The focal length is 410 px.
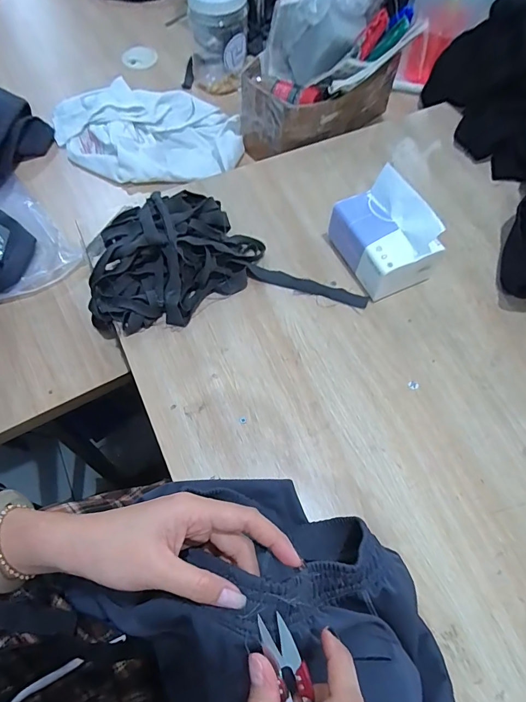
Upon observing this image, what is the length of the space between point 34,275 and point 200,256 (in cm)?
25.5

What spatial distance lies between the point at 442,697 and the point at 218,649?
0.749 feet

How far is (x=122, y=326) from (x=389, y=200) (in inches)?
13.72

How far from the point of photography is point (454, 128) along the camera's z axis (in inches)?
29.03

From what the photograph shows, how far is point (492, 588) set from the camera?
38.5 cm

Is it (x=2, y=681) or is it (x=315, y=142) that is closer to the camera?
(x=2, y=681)

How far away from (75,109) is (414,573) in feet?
2.731

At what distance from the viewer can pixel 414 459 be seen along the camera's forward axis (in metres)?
0.451

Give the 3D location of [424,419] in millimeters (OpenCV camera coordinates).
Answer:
(181, 88, 478)

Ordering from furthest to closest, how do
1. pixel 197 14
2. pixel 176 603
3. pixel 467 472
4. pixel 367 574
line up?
1. pixel 197 14
2. pixel 467 472
3. pixel 367 574
4. pixel 176 603

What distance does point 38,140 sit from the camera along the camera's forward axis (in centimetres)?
72.7

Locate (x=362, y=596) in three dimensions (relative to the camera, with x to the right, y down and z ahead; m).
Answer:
(0.082, 0.204, 0.306)

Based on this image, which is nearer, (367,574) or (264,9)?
(367,574)

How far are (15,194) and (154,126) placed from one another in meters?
0.247

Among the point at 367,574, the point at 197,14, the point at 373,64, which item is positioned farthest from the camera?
the point at 197,14

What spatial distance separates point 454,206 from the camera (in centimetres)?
66.1

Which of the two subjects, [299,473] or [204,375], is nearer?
[299,473]

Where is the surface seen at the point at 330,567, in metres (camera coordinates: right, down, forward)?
(0.052, 0.169, 0.289)

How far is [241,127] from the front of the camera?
736 millimetres

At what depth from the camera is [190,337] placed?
0.514 m

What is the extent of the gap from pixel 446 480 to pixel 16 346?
565 millimetres

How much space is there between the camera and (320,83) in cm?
67.2

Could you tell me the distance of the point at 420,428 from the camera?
471 millimetres
